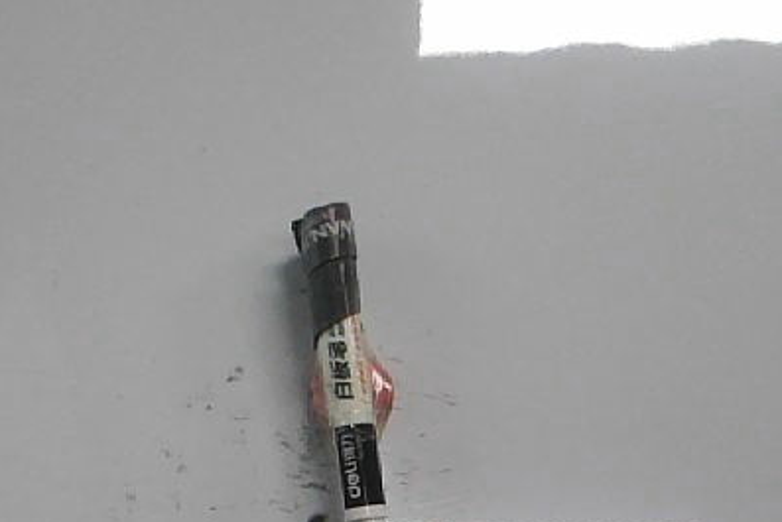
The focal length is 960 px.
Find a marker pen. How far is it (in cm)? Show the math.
Location: (351, 389)
Opposite edges: (314, 401), (391, 382)
Apparent size = sqrt((391 - 314)**2 + (401 - 382)**2) = 79 px
Actual size ~ 2.9 cm
Depth = focal length * actual size / apparent size = 960 * 2.9 / 79 = 35.2 cm
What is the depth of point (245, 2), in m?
0.381
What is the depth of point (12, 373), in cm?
35.3
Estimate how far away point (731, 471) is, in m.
0.346
